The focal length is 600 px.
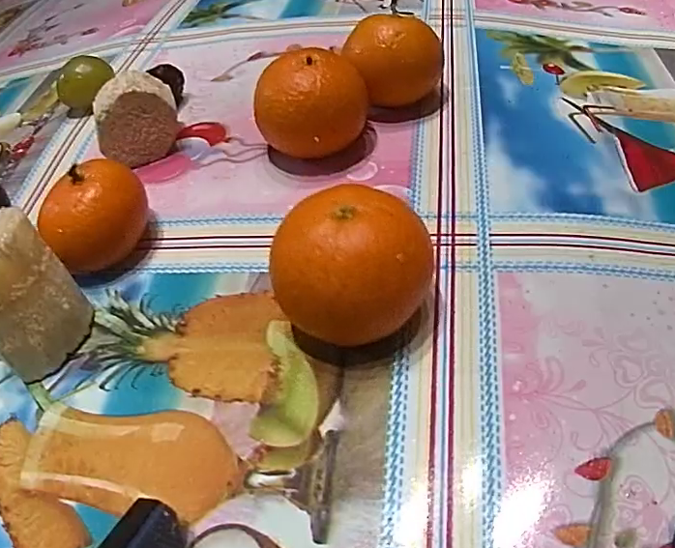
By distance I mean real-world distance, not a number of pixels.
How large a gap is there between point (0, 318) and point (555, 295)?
140 mm

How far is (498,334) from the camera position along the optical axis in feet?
0.444

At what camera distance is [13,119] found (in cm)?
25.1

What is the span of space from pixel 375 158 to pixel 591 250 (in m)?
0.074

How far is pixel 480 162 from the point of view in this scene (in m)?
0.179

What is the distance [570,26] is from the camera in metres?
0.246

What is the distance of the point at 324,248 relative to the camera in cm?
12.2

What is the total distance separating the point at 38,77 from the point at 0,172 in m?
0.090

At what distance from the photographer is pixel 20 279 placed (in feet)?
0.438

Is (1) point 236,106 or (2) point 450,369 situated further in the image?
(1) point 236,106

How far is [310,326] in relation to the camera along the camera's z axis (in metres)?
0.128

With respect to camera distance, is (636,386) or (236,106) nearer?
(636,386)

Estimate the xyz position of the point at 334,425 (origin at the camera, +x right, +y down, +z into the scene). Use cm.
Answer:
(-0.1, 3.3, 12.5)

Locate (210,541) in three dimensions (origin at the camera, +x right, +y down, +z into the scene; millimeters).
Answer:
(-28, 54, 111)

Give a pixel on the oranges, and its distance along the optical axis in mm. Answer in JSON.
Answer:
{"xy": [351, 266], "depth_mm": 120}

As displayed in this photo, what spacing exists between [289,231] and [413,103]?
0.330 feet

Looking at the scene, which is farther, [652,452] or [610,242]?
[610,242]

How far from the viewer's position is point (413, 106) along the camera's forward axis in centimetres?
20.5
